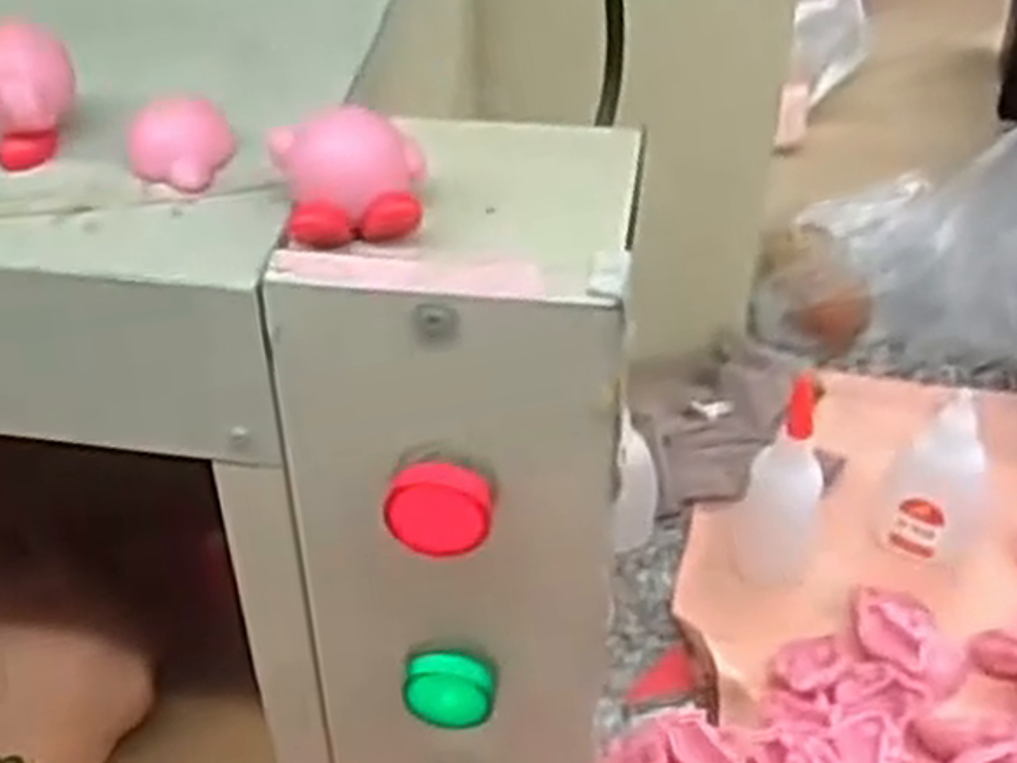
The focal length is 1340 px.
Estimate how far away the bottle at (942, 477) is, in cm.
58.2
